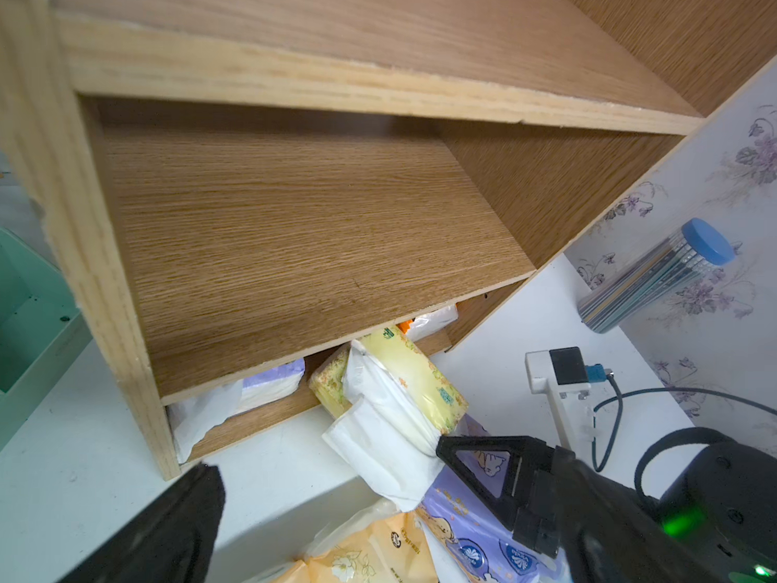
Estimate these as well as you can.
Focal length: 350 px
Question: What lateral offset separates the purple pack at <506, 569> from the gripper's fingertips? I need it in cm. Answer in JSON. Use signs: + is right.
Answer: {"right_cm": 8.9}

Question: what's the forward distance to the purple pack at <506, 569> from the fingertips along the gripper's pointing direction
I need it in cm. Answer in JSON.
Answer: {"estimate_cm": 8.4}

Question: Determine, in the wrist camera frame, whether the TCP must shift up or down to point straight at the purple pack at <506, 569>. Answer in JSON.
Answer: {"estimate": "down"}

